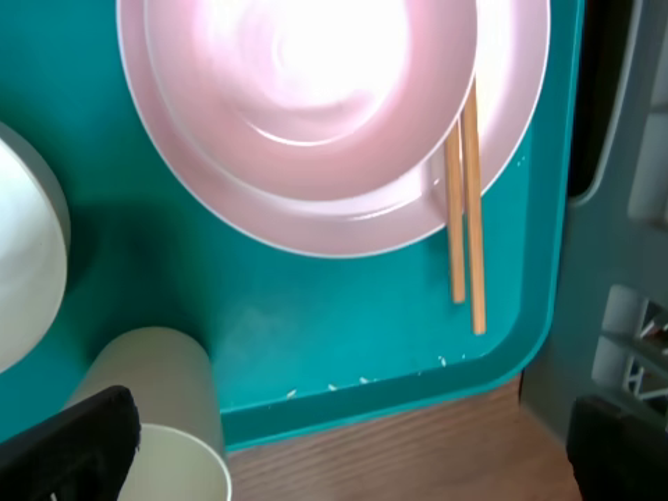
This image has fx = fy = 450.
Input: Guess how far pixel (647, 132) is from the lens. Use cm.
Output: 19.9
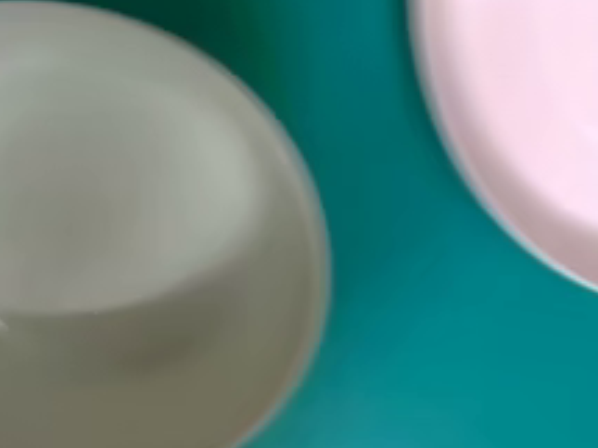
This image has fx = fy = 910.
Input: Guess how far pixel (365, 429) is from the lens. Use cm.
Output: 28.7
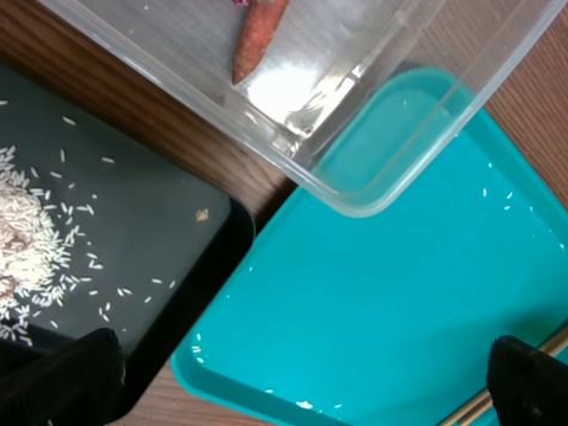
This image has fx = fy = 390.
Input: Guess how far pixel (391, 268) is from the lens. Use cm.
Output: 31.7
